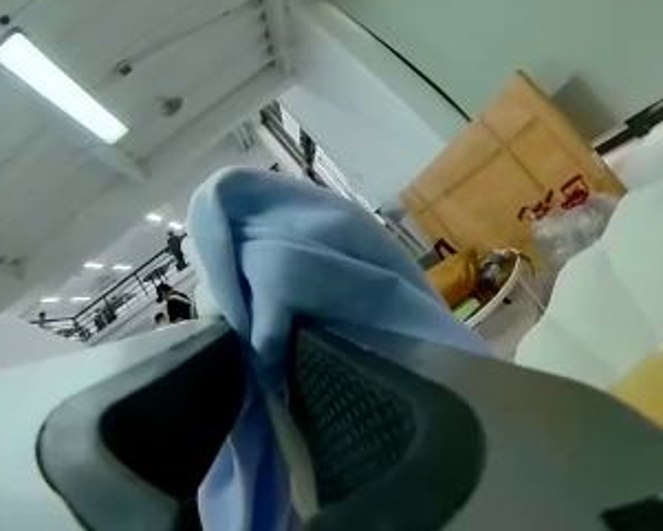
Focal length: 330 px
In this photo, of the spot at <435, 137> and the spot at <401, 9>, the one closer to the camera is the spot at <401, 9>.
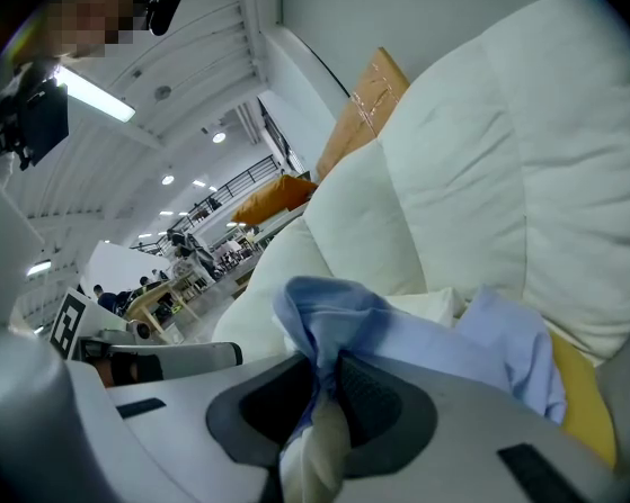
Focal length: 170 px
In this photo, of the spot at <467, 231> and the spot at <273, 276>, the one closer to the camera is the spot at <467, 231>.
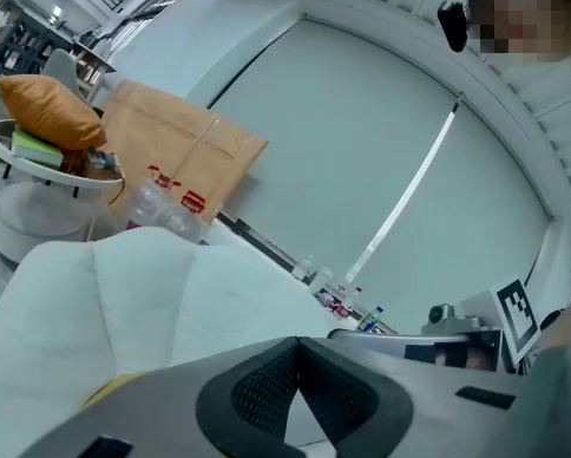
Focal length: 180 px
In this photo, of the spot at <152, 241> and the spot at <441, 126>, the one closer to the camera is the spot at <152, 241>.
